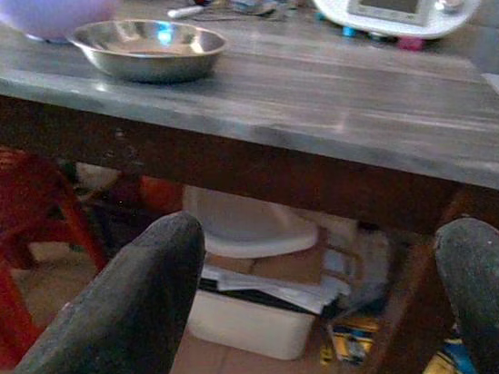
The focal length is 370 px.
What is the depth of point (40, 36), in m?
0.384
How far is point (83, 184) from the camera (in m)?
0.923
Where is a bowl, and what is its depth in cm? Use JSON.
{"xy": [162, 43], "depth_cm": 38.8}
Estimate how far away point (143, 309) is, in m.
0.065
